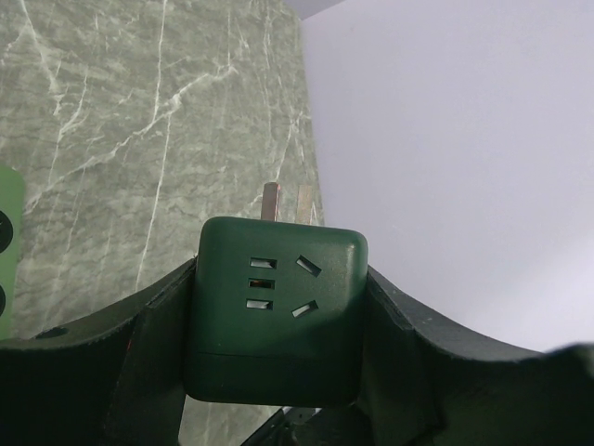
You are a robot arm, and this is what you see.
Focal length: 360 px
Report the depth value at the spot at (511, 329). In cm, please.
Approximately 61.2 cm.
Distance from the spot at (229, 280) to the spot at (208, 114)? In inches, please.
Approximately 16.2 in.
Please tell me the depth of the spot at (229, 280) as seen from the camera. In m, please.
Approximately 0.110 m.
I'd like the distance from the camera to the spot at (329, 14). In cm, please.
Approximately 75.2 cm.
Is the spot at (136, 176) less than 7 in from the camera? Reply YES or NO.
NO.
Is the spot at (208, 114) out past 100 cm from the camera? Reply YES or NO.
NO.
